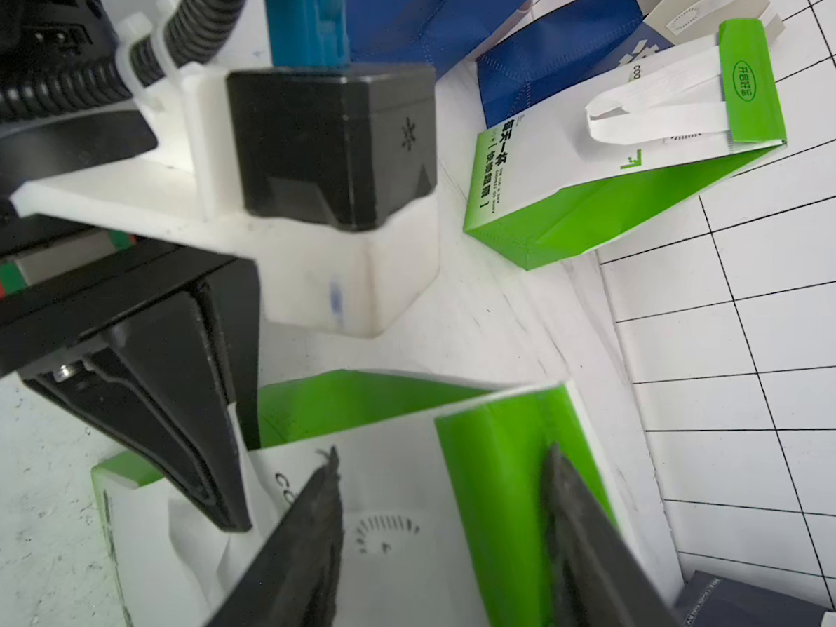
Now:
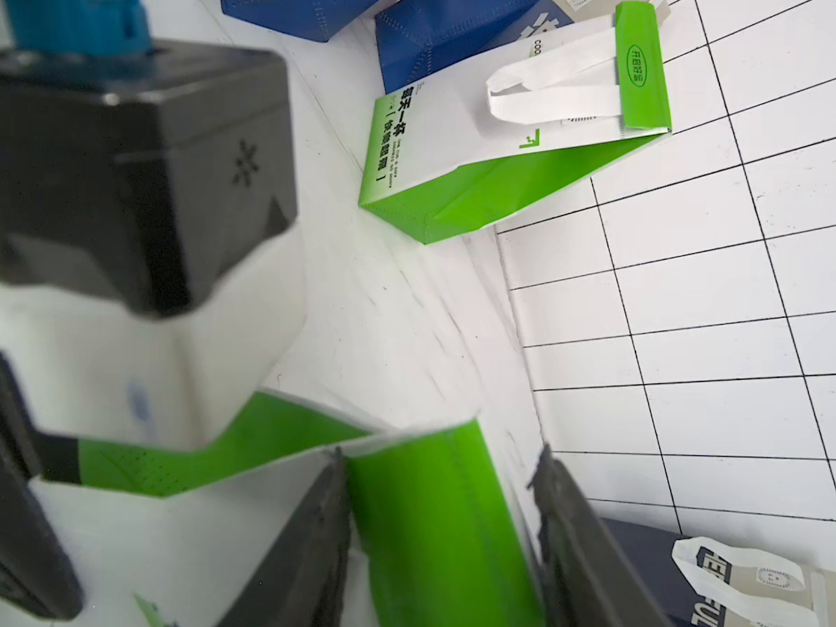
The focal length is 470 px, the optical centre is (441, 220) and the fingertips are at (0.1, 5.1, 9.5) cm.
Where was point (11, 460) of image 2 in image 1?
[219, 385]
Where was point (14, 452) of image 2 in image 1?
[221, 379]
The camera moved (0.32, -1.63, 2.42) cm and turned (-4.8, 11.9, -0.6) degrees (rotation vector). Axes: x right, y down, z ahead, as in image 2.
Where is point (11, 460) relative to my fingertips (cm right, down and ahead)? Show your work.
In image 1: (219, 385)
Lens distortion: small
Corrected for the turn = (219, 385) rotated by (4.8, -11.9, 0.6) degrees = (91, 357)
Disparity in y = 357 - 460 = -103 px
Pixels from centre = 357 - 220 = 137 px
Depth = (focal length * move down - pixels from centre * move ahead) / disparity = (470 * (-1.63) - 137 * 2.42) / (-103) = (-766.1 - 331.54) / (-103) = -1097.64 / (-103) = 10.7 cm
Right of the camera: about -9.8 cm
Down from the camera: about 5.1 cm
Offset = (right, down, depth) - fingertips = (-9.8, 5.1, 10.7) - (0.1, 5.1, 9.5) = (-9.9, 0.0, 1.2) cm
Would the fingertips close on that exact spot? no
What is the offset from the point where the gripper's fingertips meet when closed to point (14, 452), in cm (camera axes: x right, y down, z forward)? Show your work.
In image 1: (221, 379)
Lens distortion: small
Corrected for the turn = (221, 379) rotated by (4.8, -11.9, 0.6) degrees = (94, 351)
Disparity in y = 351 - 452 = -101 px
Pixels from centre = 351 - 220 = 131 px
Depth = (focal length * move down - pixels from centre * move ahead) / disparity = (470 * (-1.63) - 131 * 2.42) / (-101) = (-766.1 - 317.02) / (-101) = -1083.12 / (-101) = 10.7 cm
Right of the camera: about -9.7 cm
Down from the camera: about 4.9 cm
Offset = (right, down, depth) - fingertips = (-9.7, 4.9, 10.7) - (0.1, 5.1, 9.5) = (-9.8, -0.2, 1.2) cm
Would the fingertips close on that exact spot? no
